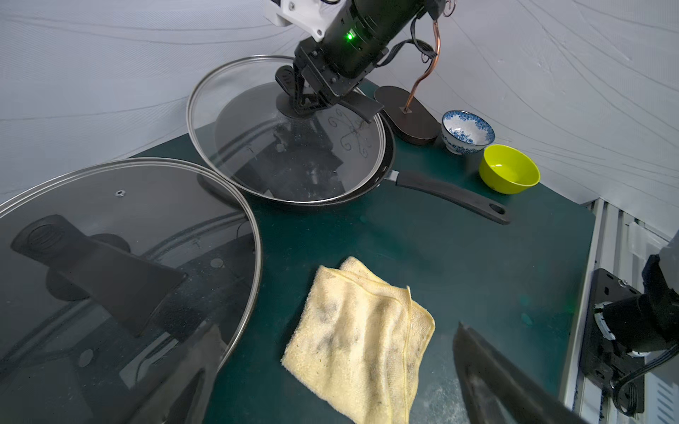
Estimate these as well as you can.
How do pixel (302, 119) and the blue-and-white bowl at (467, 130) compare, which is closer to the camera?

Pixel (302, 119).

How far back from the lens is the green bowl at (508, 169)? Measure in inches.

About 19.9 inches.

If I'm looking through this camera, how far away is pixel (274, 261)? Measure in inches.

About 13.9 inches.

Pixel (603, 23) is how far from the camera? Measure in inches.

About 15.6 inches.

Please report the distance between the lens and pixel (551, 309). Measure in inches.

About 14.5 inches.

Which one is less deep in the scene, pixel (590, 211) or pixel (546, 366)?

Pixel (546, 366).

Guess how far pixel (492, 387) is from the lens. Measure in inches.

About 2.8 inches.

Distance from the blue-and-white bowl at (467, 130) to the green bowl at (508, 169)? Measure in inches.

About 4.6 inches.

